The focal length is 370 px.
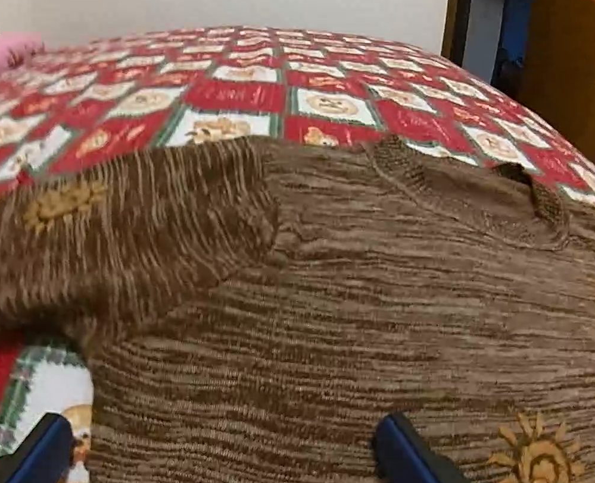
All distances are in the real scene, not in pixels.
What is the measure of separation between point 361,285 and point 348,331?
0.026m

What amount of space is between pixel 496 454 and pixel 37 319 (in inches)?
7.02

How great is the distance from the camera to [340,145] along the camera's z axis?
259 mm

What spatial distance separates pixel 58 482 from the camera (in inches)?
2.96

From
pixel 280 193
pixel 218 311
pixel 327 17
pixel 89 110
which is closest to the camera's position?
pixel 218 311

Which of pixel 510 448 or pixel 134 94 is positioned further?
pixel 134 94

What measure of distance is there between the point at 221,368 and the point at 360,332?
0.055m

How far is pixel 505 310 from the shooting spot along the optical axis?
0.159 meters

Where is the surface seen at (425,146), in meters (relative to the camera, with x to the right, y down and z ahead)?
(0.118, -0.089, 0.310)

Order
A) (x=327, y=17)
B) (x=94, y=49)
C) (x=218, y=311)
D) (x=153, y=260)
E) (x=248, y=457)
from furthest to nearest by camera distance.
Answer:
(x=327, y=17)
(x=94, y=49)
(x=153, y=260)
(x=218, y=311)
(x=248, y=457)

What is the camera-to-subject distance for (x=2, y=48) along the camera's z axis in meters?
0.778

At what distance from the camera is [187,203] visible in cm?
17.4

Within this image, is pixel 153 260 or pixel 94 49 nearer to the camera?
pixel 153 260

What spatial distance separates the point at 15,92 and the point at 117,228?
59.1 centimetres

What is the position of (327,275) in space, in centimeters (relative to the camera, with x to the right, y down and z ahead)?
(1.3, 1.4, 15.5)

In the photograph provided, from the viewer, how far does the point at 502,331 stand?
147 mm

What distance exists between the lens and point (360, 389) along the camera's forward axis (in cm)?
11.6

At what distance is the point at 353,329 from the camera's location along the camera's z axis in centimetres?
13.6

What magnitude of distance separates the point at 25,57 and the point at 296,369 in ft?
4.585

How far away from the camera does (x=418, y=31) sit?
1864 millimetres

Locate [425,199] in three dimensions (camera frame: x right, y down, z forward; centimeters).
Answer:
(8.3, -2.9, 22.5)

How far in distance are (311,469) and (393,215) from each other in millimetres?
148

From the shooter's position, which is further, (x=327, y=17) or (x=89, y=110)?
(x=327, y=17)
